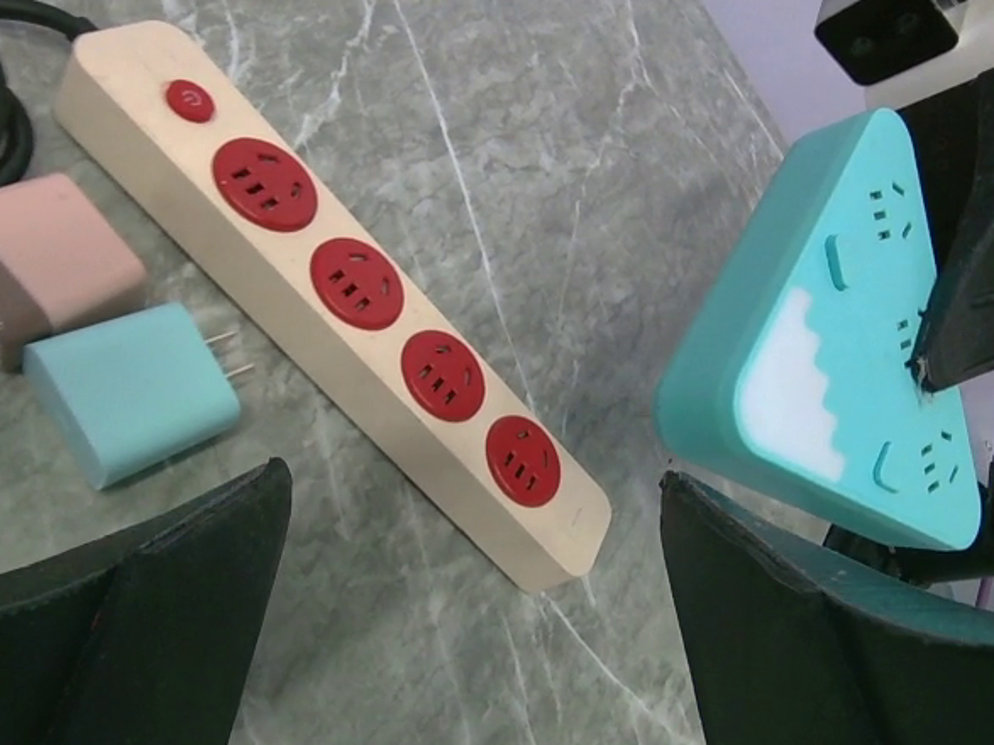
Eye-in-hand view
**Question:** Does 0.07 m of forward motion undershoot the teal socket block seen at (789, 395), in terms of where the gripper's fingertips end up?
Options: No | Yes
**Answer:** No

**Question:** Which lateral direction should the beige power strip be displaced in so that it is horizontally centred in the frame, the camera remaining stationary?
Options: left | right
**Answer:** right

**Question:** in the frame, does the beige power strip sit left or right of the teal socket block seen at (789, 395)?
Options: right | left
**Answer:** left

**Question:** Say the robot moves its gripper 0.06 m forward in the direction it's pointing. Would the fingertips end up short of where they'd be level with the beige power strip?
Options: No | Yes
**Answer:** Yes

